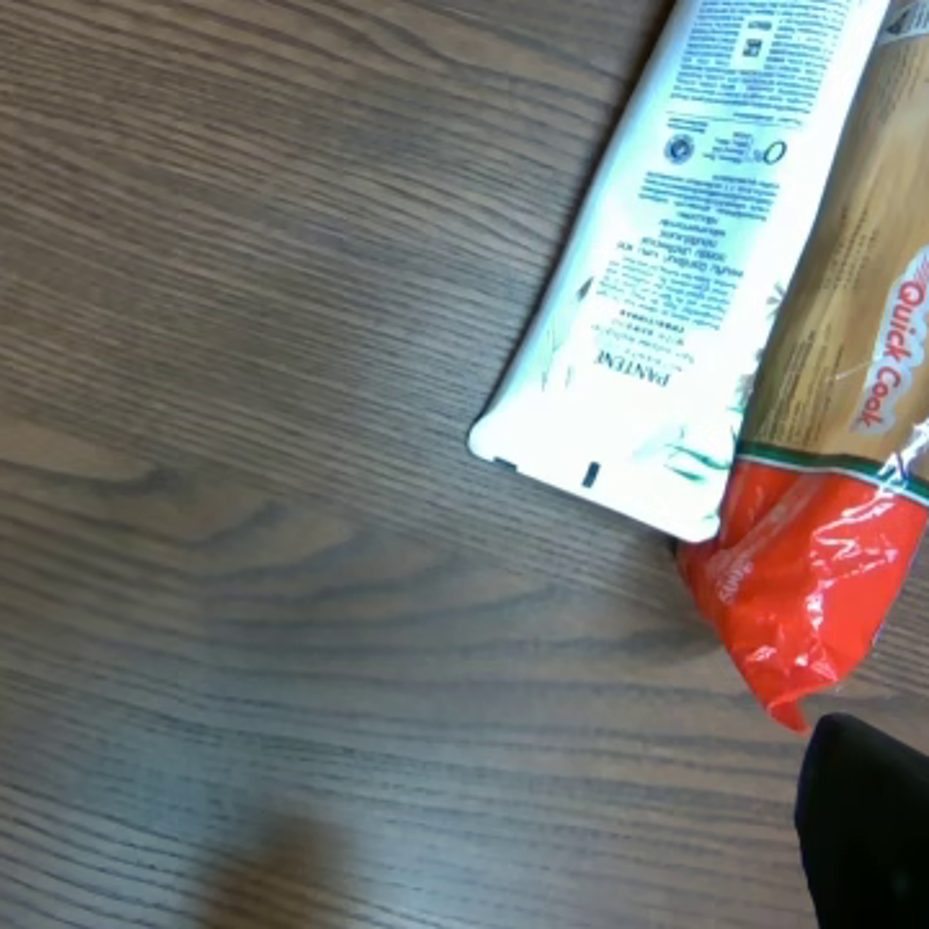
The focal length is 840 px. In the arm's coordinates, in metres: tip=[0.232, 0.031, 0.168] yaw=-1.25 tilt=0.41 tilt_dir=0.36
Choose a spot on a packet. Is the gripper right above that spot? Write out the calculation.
Packet: pixel (914, 292)
Going straight down, the gripper lands at: (354, 545)
Offset right in the picture ≈ 0.141 m
Offset up in the picture ≈ 0.073 m
Picture right, in the arm's axes = (cos(yaw), sin(yaw)) = (cos(-1.25), sin(-1.25)) = (0.315, -0.949)
Picture up, in the arm's axes = (-sin(yaw), cos(yaw)) = (0.949, 0.315)
Move = offset right * picture right + offset up * picture up = 0.141 * (0.315, -0.949) + 0.073 * (0.949, 0.315) = (0.114, -0.111) m
Target = tip + move = (0.232, 0.031) + (0.114, -0.111) = (0.346, -0.080) m
Distance to move = sqrt(0.114^2 + (-0.111)^2) = 0.159 m
Lined up (within 0.02 m)? 0.159 >= 0.02, so no
